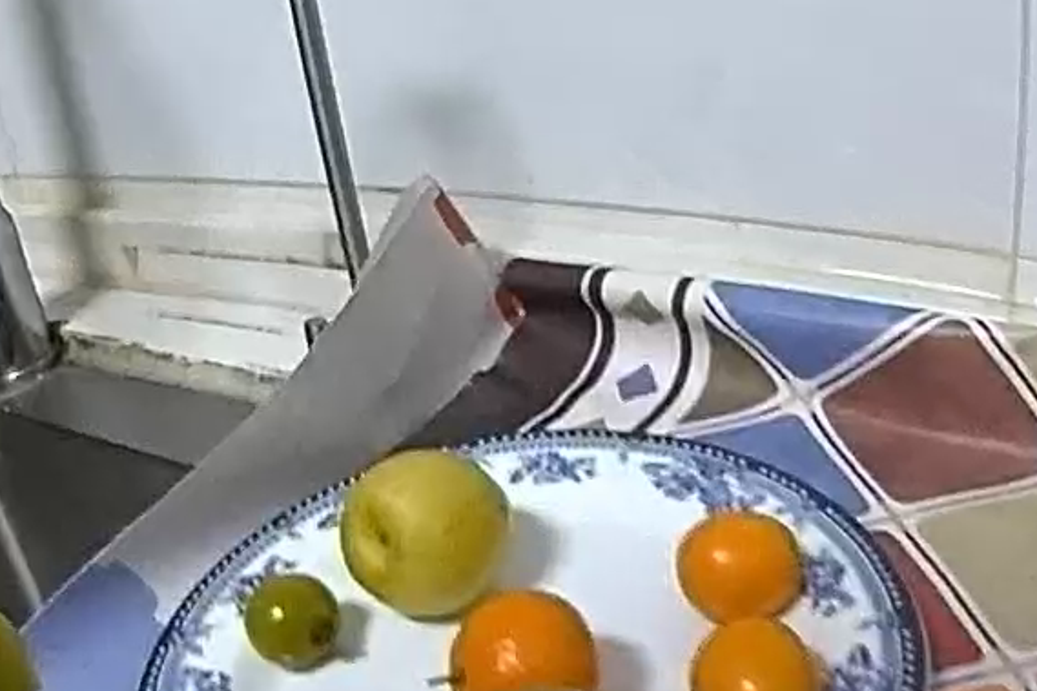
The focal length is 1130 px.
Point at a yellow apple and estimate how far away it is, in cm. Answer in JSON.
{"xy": [423, 531], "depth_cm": 31.3}
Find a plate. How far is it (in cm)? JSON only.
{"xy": [842, 591], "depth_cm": 31.4}
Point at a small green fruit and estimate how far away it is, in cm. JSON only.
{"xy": [290, 622], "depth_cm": 31.5}
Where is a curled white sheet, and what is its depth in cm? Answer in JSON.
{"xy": [369, 400], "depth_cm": 40.6}
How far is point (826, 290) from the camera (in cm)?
40.1
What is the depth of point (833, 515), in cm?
34.1
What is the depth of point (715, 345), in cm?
42.3
